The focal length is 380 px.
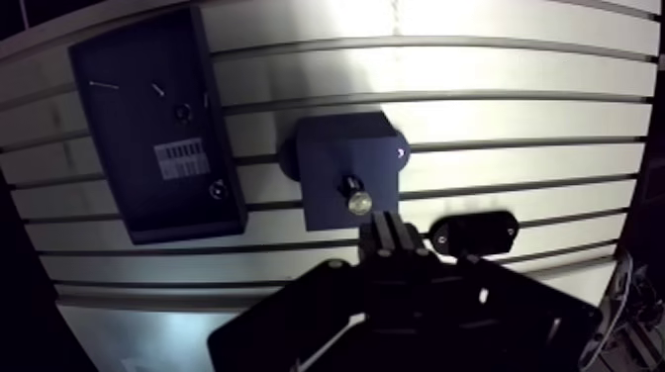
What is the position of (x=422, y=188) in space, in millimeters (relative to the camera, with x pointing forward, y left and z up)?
(363, -102, 1)

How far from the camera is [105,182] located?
35.8 centimetres

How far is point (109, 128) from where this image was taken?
0.32 meters

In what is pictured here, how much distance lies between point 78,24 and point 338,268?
336 millimetres

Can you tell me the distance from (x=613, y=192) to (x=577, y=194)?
0.210ft

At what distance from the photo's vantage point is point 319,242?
1.300 ft

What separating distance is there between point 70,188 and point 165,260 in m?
0.14

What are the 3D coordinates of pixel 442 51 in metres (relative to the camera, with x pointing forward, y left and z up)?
(0.302, -0.108, 0.120)

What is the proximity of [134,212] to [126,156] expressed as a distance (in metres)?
0.06

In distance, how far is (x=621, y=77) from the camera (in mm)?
302

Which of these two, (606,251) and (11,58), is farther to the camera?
(606,251)

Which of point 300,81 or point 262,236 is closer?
point 300,81

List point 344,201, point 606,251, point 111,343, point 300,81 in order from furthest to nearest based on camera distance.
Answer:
point 111,343 → point 606,251 → point 300,81 → point 344,201

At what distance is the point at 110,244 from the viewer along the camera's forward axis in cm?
39.5

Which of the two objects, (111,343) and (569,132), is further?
(111,343)

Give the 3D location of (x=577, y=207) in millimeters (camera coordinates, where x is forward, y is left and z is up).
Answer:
(375, -308, -21)

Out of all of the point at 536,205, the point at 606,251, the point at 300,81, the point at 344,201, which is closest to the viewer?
the point at 344,201

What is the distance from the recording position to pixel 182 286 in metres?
0.42

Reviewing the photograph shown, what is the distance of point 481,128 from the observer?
334 millimetres

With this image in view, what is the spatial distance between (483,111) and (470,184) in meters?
0.08

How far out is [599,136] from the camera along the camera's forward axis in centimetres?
33.4

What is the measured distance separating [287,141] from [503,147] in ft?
0.69

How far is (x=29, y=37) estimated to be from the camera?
28.2cm
